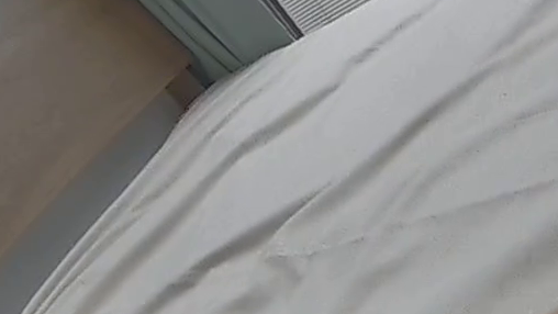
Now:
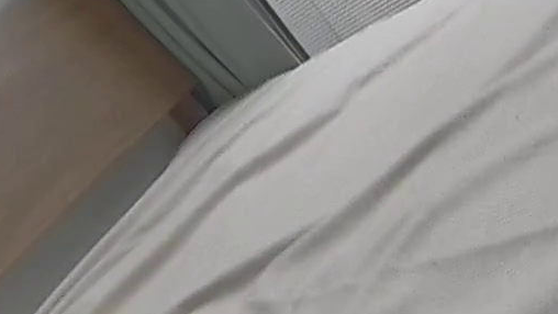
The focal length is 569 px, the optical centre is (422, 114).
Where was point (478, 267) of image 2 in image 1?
[472, 219]
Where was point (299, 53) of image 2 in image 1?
[292, 28]
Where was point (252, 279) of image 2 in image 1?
[267, 237]
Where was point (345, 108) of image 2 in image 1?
[343, 83]
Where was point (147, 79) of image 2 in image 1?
[146, 55]
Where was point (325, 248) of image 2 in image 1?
[334, 209]
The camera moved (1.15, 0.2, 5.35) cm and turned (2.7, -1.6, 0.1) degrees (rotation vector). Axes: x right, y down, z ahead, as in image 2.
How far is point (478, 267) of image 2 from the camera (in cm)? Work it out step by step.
Match in image 1: (472, 219)
Lens distortion: small
With the camera's turn undone = (472, 219) rotated by (-2.7, 1.6, -0.1) degrees = (489, 247)
Shift in y = 247 − 267 = -20 px
Pixels from centre = 247 − 114 = 133 px
Depth = (focal length × move down − pixels from centre × move ahead) ÷ shift = (569 × 0.2 − 133 × 5.35) ÷ (-20) = (113.8 − 711.55) ÷ (-20) = -597.75 ÷ (-20) = 29.9 cm
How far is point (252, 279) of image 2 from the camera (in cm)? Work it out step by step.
Match in image 1: (267, 237)
Lens distortion: too large to triangulate
Depth ≈ 44.1 cm
